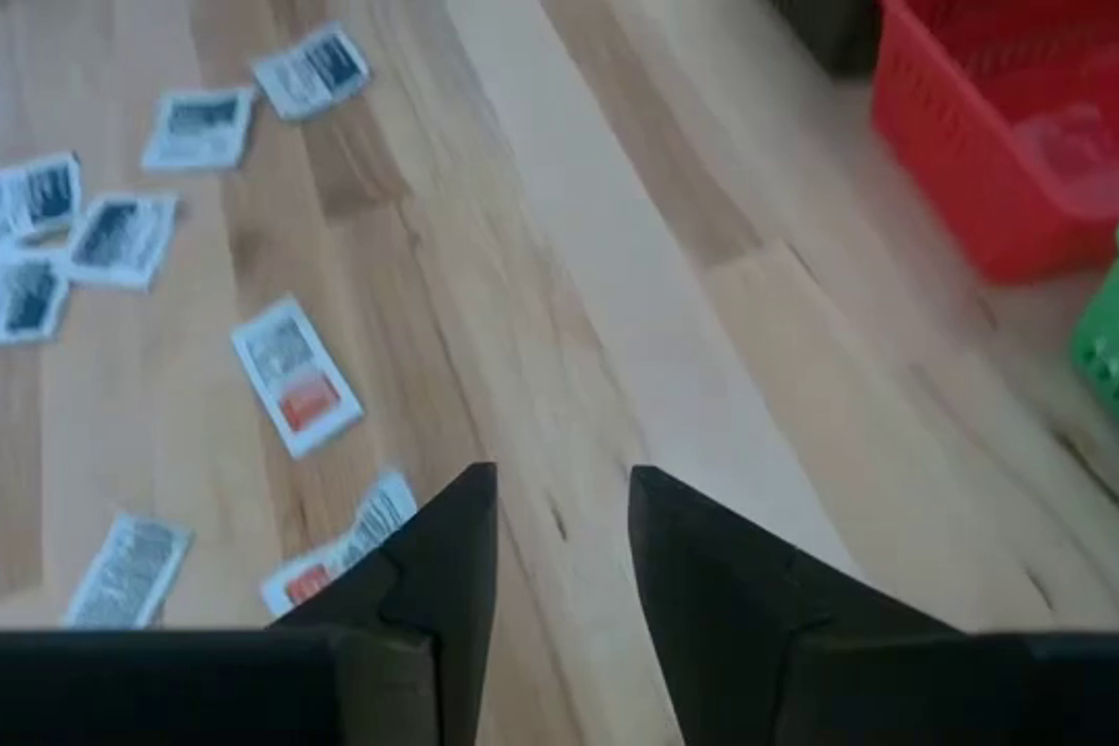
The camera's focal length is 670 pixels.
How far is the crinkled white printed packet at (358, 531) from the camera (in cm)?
21.8
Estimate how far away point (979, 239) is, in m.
0.231
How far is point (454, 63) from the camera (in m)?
0.324
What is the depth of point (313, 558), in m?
0.228
